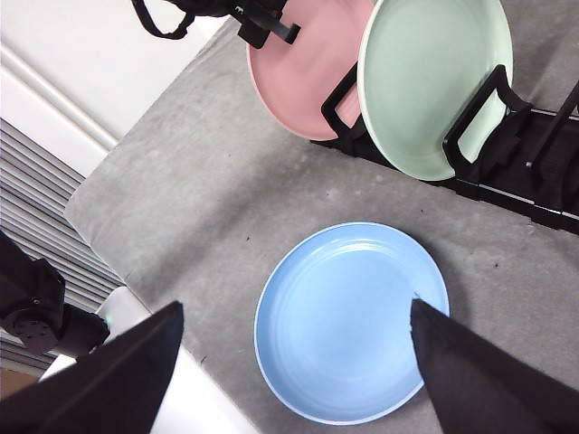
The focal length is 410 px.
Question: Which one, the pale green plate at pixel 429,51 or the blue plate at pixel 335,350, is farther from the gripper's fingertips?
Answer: pale green plate

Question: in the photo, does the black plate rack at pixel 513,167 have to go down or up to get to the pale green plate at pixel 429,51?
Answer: up

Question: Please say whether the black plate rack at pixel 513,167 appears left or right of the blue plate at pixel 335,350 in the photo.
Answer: right

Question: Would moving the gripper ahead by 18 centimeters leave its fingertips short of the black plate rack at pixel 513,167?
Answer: Yes

